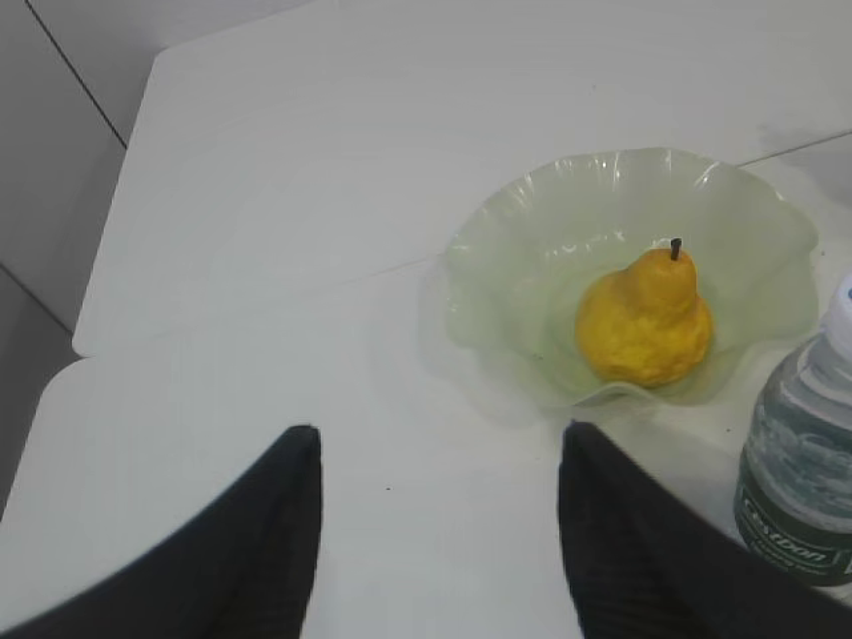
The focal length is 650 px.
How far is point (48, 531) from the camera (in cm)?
42.7
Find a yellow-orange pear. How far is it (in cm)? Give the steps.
Location: (646, 324)
Opposite edges: (579, 352), (703, 299)
Span in the image = √((703 - 579)² + (352 - 299)²) = 135 px
True span ≈ 7.2 cm
Distance from the camera = focal length × true span / span in the image = 650 × 7.2 / 135 = 34.7 cm
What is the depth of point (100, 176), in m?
1.06
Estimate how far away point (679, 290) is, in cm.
33.9
